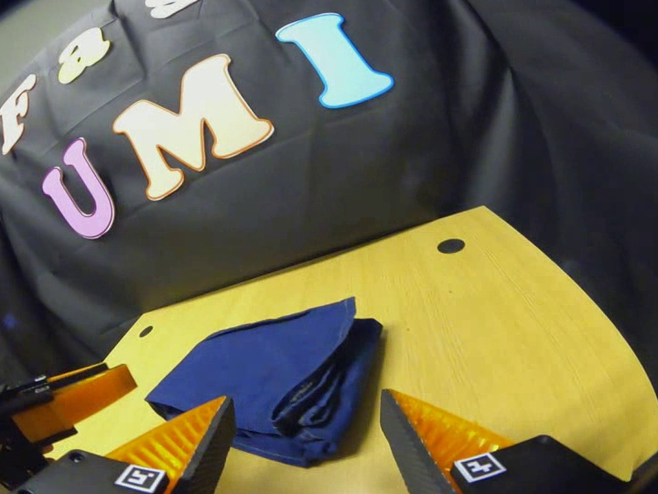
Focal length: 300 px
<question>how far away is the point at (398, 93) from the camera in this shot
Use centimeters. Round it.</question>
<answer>It's 51 cm away.</answer>
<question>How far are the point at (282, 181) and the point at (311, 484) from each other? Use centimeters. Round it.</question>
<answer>Close to 60 cm.</answer>
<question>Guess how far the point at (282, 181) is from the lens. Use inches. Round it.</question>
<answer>Somewhere near 24 in.</answer>
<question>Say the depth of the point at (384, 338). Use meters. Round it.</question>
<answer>Roughly 0.40 m.</answer>
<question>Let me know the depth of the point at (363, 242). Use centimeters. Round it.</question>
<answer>About 70 cm.</answer>
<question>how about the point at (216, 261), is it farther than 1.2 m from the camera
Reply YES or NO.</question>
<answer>NO</answer>
